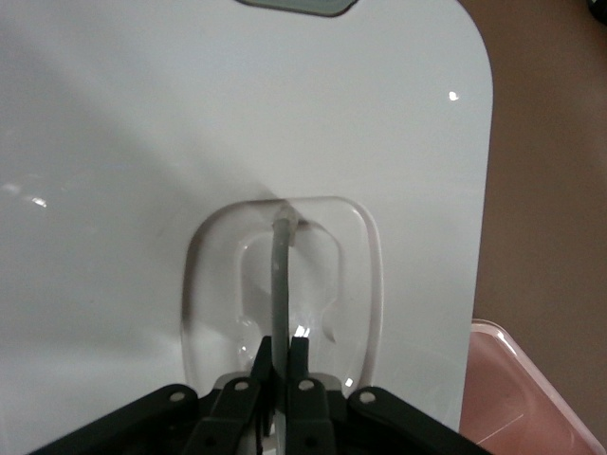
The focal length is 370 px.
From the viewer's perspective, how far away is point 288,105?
0.499ft

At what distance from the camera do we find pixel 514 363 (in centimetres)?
44.7

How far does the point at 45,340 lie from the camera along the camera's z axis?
15.3 centimetres

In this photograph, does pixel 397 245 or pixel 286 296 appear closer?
pixel 286 296

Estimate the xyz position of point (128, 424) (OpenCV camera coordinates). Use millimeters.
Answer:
(-48, 52, 97)

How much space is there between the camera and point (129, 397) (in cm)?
16.9

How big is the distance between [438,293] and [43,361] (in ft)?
0.61

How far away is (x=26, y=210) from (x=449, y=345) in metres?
0.20

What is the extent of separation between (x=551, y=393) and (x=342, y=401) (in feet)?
1.57

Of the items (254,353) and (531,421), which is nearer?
(254,353)

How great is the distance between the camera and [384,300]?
0.19 m

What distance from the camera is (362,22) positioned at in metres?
0.14

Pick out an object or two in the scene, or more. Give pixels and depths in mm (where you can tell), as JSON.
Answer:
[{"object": "tub", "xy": [531, 398], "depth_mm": 462}, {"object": "lid", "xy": [114, 141], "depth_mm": 143}, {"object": "clear handle strap", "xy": [280, 284]}]

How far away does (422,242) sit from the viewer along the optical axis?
184 millimetres

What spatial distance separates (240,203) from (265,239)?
2.1cm

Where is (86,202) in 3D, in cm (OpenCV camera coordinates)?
(-8.8, -1.2, 14.6)

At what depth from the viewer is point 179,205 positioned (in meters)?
0.16
